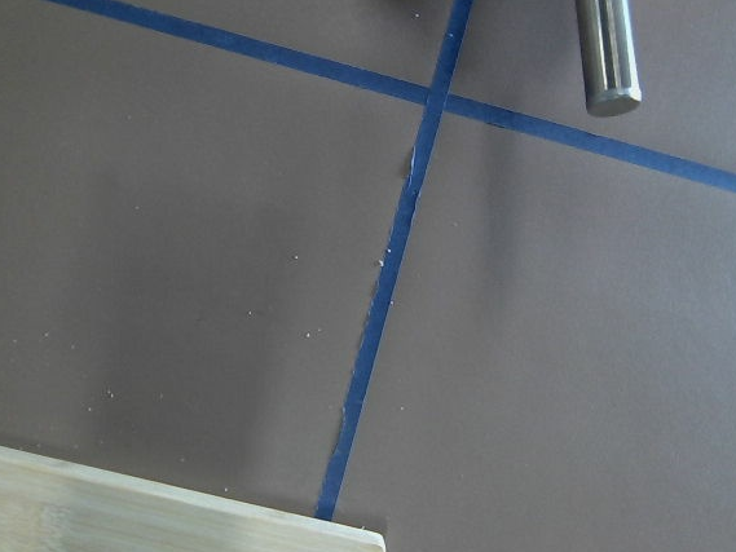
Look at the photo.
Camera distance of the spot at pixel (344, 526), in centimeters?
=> About 33 centimeters.
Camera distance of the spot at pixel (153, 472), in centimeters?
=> About 33 centimeters.
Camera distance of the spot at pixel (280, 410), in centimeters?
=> About 33 centimeters.
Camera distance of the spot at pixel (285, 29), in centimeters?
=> About 33 centimeters.
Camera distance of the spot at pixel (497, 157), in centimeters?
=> About 33 centimeters.
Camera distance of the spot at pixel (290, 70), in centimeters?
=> About 33 centimeters.
